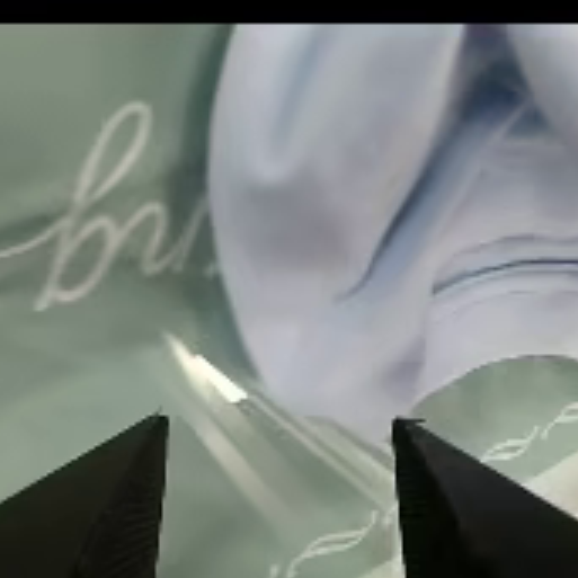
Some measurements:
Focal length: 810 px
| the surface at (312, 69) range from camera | 7 in |
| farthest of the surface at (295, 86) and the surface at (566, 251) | the surface at (566, 251) |
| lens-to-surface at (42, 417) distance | 7 in |
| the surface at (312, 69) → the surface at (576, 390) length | 7 in |
